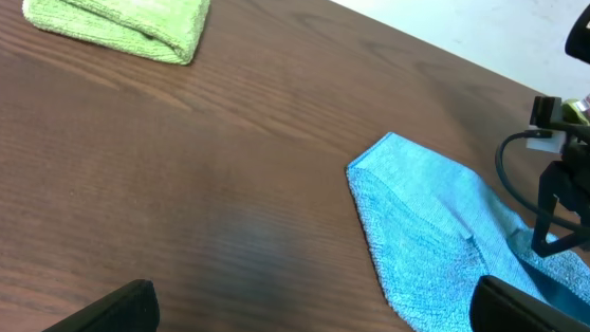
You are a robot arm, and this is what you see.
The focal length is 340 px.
Prompt: For my depth test, please say which of pixel (x=270, y=271) and pixel (x=432, y=196) is the farther object.
Response: Pixel (x=432, y=196), I'd say.

Prompt: In three-dimensional space, how far apart are pixel (x=70, y=173) and pixel (x=432, y=196)? Round it.
Response: That's roughly 32 centimeters.

Prompt: In this photo, does pixel (x=93, y=15) lie less than 10 centimeters from the point the shot was taken from?
Response: nope

